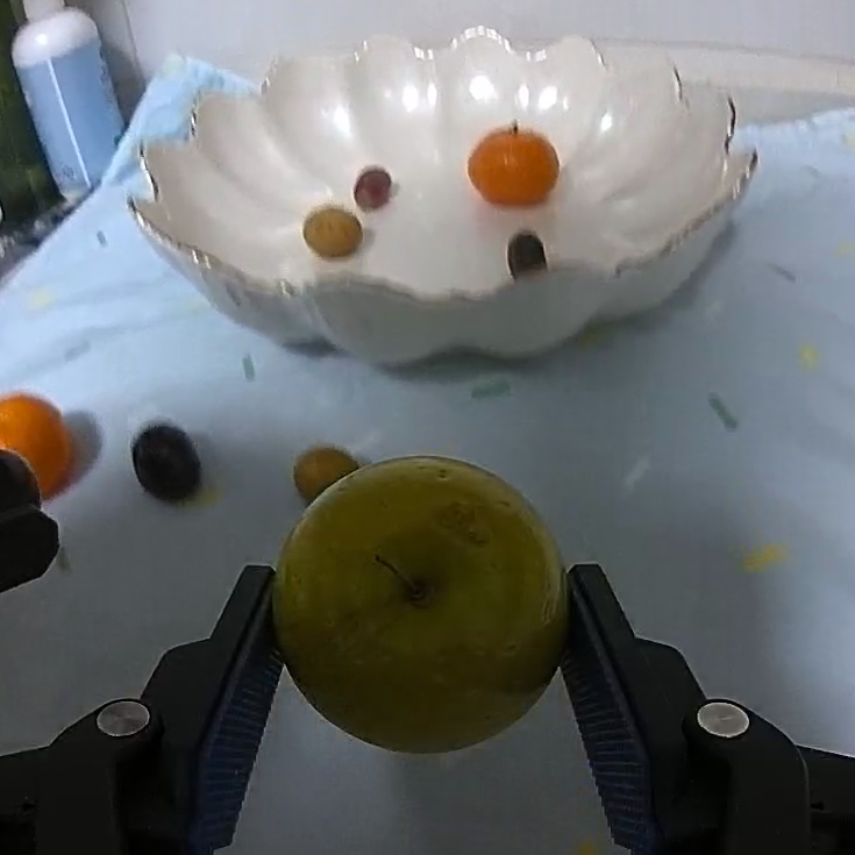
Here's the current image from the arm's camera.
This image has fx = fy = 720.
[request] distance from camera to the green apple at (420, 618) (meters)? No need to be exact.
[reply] Around 0.09 meters.
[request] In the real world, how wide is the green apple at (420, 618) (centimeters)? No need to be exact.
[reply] Around 4 centimeters.
